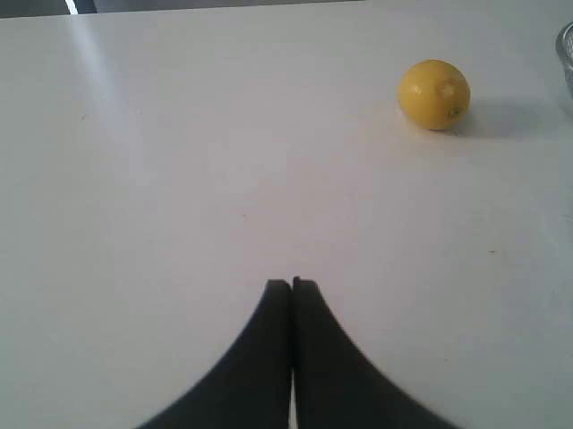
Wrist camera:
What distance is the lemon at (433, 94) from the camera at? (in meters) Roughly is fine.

about 0.37 meters

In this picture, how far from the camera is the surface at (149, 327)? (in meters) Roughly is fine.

about 0.27 meters

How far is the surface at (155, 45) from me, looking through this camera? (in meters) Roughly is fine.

about 0.61 meters

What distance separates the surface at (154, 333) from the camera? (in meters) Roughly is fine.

about 0.27 meters

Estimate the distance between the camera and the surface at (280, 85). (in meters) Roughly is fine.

about 0.50 meters

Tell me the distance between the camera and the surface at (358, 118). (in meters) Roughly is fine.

about 0.44 meters

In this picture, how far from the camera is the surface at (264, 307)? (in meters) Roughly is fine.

about 0.10 meters

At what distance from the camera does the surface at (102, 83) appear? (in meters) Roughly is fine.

about 0.53 meters

